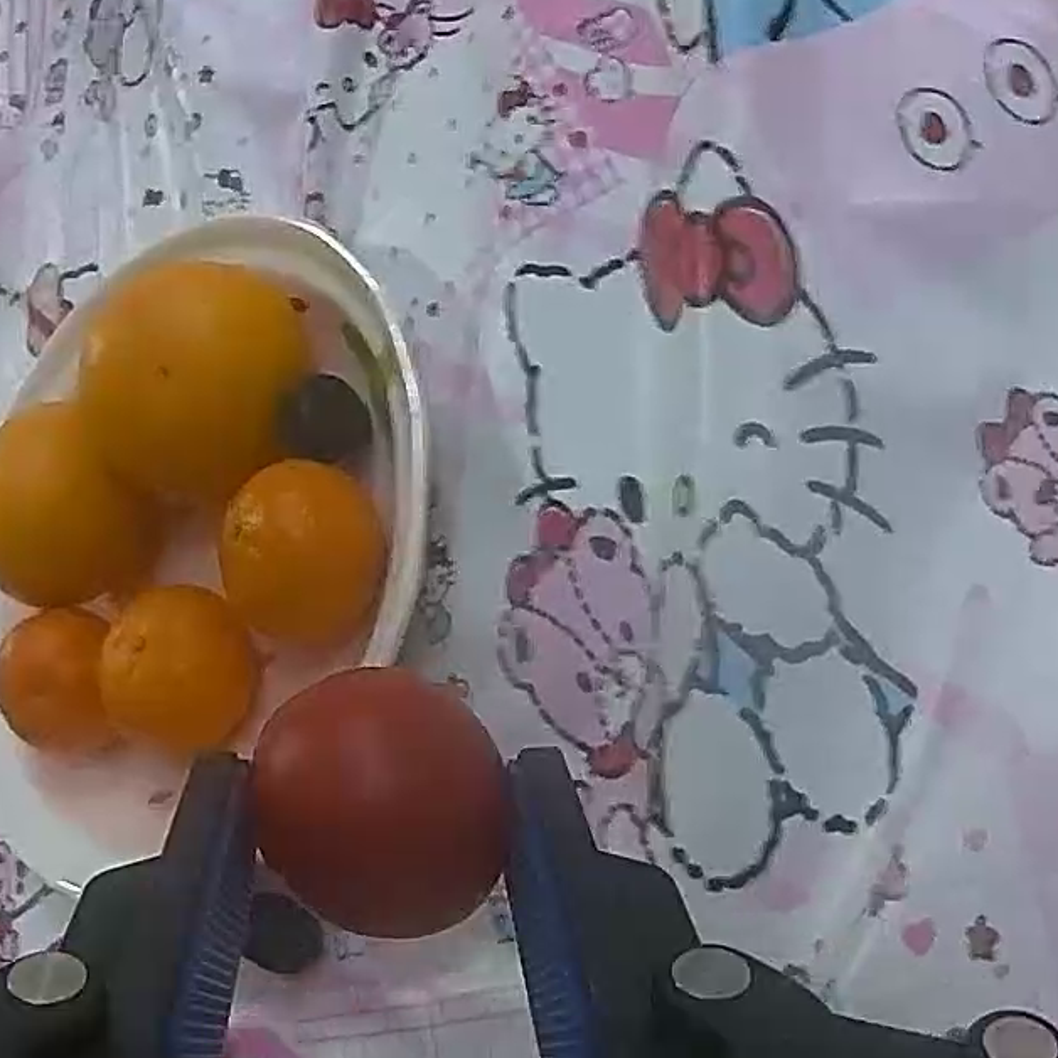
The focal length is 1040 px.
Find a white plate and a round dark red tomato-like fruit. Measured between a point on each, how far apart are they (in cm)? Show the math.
White plate: at (68, 816), depth ≈ 28.9 cm
Round dark red tomato-like fruit: at (378, 785), depth ≈ 11.2 cm
Difference in the image plane ≈ 10.8 cm
Depth difference = 28.9 - 11.2 = 17.7 cm
Distance = √(difference in the image plane² + depth difference²) = √(10.8² + 17.7²) = 20.7 cm
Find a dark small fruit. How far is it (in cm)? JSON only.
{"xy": [320, 422], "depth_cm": 25.7}
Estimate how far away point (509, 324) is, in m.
0.229
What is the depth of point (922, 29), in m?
0.175
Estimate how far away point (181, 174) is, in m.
0.336
